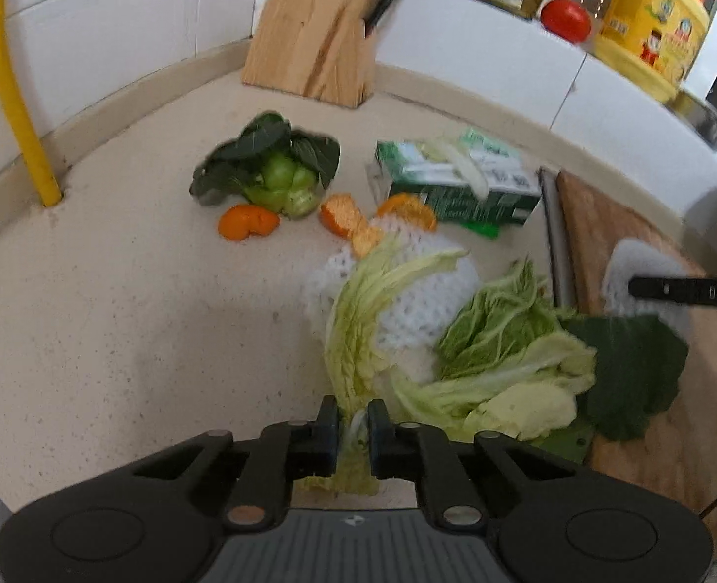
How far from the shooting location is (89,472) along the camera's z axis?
0.402 feet

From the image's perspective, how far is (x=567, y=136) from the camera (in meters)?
0.415

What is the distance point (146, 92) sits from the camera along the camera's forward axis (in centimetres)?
30.7

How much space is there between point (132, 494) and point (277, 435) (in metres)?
0.042

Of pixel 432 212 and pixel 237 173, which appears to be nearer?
pixel 237 173

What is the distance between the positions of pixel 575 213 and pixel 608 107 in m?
0.213

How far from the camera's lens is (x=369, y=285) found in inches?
7.10

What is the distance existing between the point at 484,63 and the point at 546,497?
0.494m

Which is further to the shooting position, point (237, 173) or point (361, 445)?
point (237, 173)

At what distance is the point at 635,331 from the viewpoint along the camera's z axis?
181 mm

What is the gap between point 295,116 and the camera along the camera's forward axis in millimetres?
359

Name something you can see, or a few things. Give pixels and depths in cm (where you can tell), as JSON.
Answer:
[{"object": "foam net", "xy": [415, 299]}, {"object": "cabbage leaf", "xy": [351, 339], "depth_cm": 16.7}, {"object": "worktop", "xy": [129, 324], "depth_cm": 17.6}]

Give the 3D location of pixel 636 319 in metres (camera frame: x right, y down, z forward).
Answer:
(0.179, 0.014, 0.186)

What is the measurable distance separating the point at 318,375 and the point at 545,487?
136mm

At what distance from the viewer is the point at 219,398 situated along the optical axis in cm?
16.3

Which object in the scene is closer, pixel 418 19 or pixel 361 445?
pixel 361 445

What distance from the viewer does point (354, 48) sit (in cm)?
34.1

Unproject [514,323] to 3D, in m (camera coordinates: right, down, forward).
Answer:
(0.088, 0.017, 0.192)
